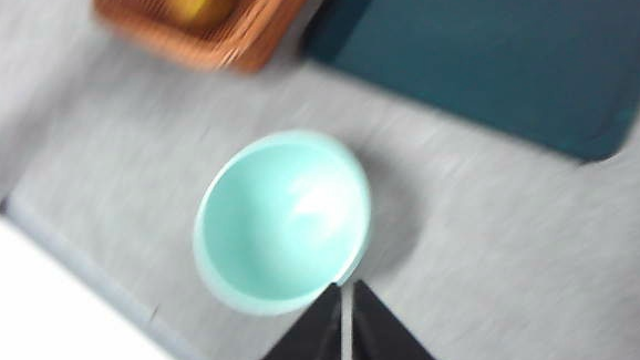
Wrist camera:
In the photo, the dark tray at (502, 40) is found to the right of the gripper.
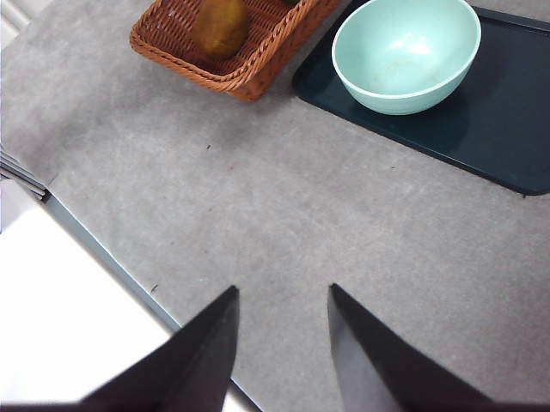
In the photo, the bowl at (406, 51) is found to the right of the gripper.
